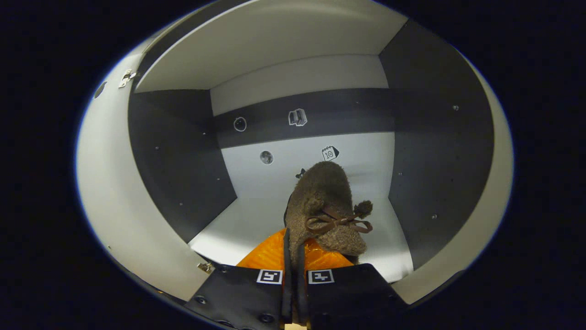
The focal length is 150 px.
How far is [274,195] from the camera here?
0.446m

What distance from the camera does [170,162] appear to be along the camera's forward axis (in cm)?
25.2

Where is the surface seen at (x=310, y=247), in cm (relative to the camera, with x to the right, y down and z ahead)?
(1.3, 7.1, 10.1)

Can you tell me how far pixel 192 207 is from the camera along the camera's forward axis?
0.297 m

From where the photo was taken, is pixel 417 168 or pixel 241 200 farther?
pixel 241 200

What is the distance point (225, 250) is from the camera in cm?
24.5

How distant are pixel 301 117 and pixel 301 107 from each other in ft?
0.094

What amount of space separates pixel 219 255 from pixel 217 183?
25.0 centimetres

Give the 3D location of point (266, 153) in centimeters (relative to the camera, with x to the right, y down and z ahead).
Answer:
(-7.4, -4.6, 39.7)

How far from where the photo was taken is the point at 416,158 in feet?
0.601

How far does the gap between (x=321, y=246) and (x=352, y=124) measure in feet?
0.990

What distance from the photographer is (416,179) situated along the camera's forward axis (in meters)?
0.184

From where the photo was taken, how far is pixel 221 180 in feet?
1.411

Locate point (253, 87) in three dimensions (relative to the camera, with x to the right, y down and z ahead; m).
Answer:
(-0.107, -0.245, 0.327)

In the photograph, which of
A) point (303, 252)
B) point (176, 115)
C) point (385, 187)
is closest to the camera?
point (303, 252)

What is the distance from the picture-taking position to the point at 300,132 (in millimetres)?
351

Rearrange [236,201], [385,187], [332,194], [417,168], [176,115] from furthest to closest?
[236,201]
[385,187]
[176,115]
[417,168]
[332,194]

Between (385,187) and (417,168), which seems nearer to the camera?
(417,168)

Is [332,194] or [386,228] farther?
[386,228]

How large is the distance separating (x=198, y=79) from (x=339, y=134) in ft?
1.343

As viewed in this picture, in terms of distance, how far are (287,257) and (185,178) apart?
0.338 metres

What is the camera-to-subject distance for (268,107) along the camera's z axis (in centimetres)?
34.4

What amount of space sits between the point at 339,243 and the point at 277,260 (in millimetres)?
50
